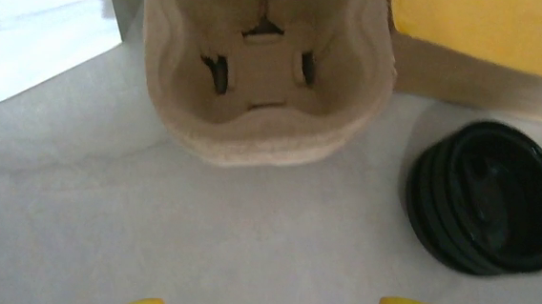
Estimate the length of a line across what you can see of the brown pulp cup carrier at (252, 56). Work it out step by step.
True size ≈ 10.3 cm
Opposite edges: (145, 56), (393, 56)
Size in pixels = 393 − 145 = 248 px
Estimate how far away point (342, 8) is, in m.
0.170
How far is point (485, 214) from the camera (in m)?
0.221
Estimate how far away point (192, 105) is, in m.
0.169
